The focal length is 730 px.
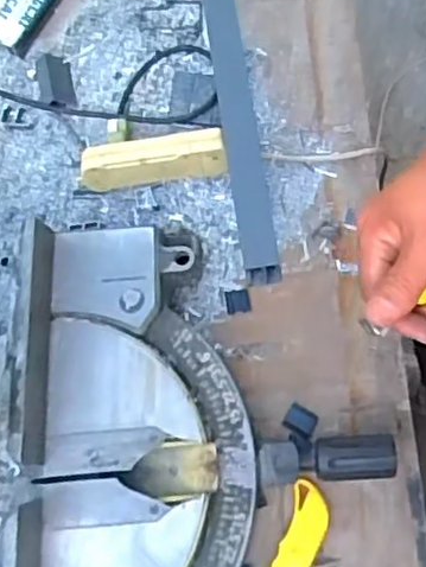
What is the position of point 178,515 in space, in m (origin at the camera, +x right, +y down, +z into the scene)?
(-0.029, 0.203, 0.699)

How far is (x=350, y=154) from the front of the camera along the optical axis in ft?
2.72

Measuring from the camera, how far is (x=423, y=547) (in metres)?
0.73

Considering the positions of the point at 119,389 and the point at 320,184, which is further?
the point at 320,184

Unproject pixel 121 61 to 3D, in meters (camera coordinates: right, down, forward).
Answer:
(-0.116, -0.280, 0.892)

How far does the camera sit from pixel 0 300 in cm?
82.7

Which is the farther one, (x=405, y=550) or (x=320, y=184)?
(x=320, y=184)

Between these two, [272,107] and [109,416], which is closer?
[109,416]

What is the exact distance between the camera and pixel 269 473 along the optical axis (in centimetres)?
70.1

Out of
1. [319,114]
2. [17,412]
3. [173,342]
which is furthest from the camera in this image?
[319,114]

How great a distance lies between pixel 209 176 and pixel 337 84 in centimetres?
19.7

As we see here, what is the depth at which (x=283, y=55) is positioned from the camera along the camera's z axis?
0.88 m

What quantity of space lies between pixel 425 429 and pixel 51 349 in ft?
2.94

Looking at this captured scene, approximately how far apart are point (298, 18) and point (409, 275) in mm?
545

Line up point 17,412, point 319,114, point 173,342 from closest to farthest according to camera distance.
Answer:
point 17,412 → point 173,342 → point 319,114

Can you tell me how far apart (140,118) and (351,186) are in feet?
0.88

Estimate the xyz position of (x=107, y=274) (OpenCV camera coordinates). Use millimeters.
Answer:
(-106, -12, 756)

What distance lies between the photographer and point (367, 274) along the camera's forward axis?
49.3 centimetres

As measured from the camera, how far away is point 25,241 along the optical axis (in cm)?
71.2

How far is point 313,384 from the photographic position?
2.543ft

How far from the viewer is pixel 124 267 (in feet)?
2.48

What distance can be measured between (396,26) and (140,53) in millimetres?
1017

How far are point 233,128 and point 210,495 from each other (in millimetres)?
400
